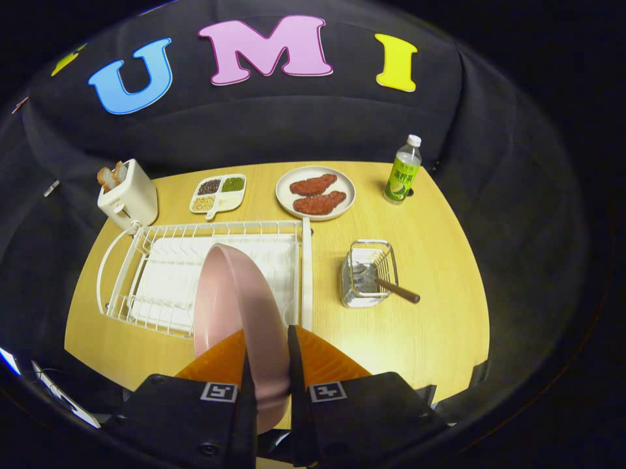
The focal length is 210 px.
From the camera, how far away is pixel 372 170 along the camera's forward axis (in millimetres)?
641

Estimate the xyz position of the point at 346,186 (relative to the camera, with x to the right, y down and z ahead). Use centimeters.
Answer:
(9.3, -14.7, 56.0)

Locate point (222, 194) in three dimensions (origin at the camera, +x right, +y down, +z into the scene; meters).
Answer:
(-0.244, -0.130, 0.540)

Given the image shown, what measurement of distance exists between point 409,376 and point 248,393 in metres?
0.387

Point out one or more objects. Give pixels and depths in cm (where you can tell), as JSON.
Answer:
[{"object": "white wire dish rack", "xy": [160, 253]}, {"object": "white toaster", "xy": [129, 193], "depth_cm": 37.6}, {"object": "wooden table", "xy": [428, 326], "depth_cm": 35.1}, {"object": "pink plate", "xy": [235, 296]}, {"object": "green-labelled bottle", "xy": [403, 170], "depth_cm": 45.4}, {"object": "wire basket", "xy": [369, 273]}]

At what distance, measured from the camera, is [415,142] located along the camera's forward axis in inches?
15.38

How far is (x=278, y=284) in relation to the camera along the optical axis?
39.0 cm

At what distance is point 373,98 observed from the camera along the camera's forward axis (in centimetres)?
53.7

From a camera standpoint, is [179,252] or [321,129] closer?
[179,252]

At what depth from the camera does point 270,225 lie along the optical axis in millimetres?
472

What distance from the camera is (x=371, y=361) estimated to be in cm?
31.0

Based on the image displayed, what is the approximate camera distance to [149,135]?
1.607 feet

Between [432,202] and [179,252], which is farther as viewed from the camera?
[432,202]

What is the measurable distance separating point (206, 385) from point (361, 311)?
355 mm

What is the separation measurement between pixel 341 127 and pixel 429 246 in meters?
0.500

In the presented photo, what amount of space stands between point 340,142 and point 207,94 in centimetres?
47.3

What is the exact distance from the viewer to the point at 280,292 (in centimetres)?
38.1

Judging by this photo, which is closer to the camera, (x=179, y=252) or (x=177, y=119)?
(x=179, y=252)
